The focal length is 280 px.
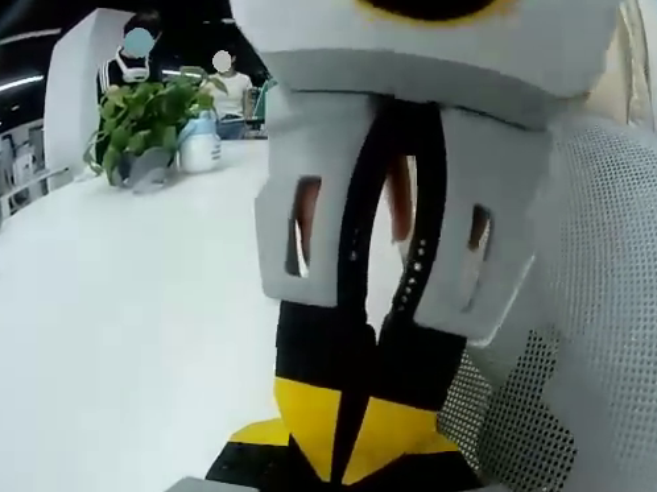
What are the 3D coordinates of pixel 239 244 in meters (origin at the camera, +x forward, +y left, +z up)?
(0.294, 0.097, 0.003)

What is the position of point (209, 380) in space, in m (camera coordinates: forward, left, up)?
(0.137, 0.071, -0.076)

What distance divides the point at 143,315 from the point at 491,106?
0.784ft

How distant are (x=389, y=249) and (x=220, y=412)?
239mm

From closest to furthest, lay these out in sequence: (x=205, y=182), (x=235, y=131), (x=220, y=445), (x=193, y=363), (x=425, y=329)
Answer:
(x=425, y=329), (x=220, y=445), (x=193, y=363), (x=205, y=182), (x=235, y=131)

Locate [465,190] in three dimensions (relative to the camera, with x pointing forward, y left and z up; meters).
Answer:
(0.065, -0.035, 0.015)

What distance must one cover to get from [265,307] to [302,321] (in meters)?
0.130

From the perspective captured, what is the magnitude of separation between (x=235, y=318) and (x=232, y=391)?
0.208 feet

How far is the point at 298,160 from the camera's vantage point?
7.8 centimetres

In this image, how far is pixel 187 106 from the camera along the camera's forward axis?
0.575 meters

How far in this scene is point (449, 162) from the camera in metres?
0.065

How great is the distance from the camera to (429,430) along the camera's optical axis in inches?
2.85

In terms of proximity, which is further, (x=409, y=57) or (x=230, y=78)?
(x=230, y=78)

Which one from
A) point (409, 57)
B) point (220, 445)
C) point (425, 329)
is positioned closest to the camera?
point (409, 57)

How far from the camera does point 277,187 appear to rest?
0.265ft

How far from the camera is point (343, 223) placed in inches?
2.99

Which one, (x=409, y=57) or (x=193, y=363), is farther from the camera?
(x=193, y=363)

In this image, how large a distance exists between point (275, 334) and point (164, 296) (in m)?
0.107

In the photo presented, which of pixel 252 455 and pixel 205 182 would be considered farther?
pixel 205 182

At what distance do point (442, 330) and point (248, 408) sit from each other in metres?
0.112

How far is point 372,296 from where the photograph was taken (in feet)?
0.732

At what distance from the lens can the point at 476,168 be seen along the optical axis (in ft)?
0.207

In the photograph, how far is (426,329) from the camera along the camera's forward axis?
0.237 ft
